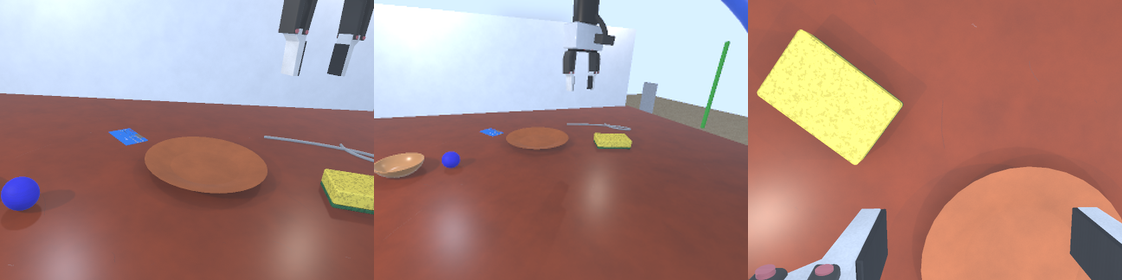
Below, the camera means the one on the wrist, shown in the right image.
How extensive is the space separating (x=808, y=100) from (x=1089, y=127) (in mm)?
276

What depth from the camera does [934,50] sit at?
300 millimetres

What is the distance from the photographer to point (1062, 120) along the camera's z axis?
1.018 feet

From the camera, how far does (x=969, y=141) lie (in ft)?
1.028

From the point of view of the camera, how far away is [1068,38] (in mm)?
298

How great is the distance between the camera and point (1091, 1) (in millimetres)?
293

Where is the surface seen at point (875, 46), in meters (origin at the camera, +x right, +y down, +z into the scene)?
(-0.058, -0.092, 0.300)

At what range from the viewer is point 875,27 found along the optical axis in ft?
0.975

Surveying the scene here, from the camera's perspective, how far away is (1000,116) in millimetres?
310

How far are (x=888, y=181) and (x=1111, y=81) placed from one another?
24.9cm

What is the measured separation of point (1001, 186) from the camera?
0.306 meters

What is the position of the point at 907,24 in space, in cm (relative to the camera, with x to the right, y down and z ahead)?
(-2.7, -11.3, 29.7)

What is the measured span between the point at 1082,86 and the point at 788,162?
0.311 meters

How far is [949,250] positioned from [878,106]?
0.545ft

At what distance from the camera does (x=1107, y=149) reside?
31.4 centimetres

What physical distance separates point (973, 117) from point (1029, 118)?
0.057m

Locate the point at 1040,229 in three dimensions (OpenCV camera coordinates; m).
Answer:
(0.112, 0.095, 0.323)

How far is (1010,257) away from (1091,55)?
22.5cm
